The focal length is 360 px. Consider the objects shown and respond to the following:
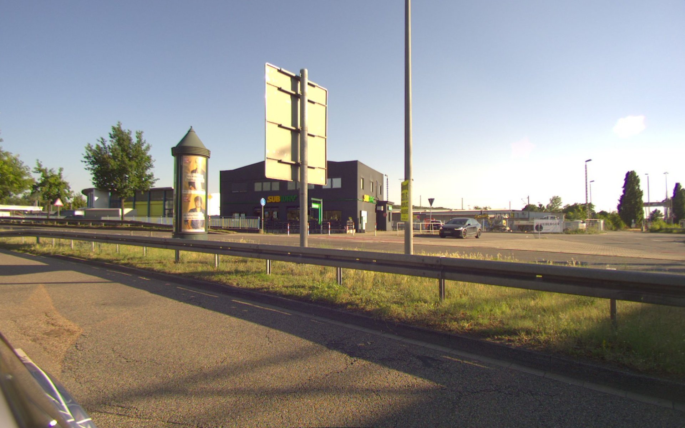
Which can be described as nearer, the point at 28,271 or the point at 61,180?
the point at 28,271

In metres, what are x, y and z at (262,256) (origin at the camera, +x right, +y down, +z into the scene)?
(-1.52, 0.86, 7.24)

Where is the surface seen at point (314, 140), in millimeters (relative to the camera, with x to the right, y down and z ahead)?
(-683, -2163, 10950)

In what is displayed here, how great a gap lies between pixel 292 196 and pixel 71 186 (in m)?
26.2

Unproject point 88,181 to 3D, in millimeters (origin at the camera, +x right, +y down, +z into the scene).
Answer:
(-24099, -2918, 34506)

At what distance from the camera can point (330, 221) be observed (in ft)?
113

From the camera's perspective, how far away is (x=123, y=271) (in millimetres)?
9753

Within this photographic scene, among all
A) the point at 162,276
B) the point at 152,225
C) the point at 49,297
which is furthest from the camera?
the point at 152,225

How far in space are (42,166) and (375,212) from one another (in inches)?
1500

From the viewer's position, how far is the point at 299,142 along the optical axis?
10.4 m

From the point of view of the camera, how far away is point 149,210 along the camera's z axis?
54201 millimetres

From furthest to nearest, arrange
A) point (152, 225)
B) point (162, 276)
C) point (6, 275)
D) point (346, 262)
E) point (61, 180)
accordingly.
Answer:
point (61, 180) → point (152, 225) → point (6, 275) → point (162, 276) → point (346, 262)

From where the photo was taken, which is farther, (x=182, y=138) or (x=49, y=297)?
(x=182, y=138)

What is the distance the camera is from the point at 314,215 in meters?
38.6

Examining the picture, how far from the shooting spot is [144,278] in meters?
8.73

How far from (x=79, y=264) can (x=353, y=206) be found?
27.5 meters

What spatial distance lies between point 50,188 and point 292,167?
4210cm

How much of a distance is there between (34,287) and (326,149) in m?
8.13

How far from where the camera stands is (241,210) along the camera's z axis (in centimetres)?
4246

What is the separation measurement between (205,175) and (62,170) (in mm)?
34897

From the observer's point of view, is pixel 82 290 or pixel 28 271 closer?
pixel 82 290

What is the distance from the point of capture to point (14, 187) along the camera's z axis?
2617cm

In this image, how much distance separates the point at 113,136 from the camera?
34062mm
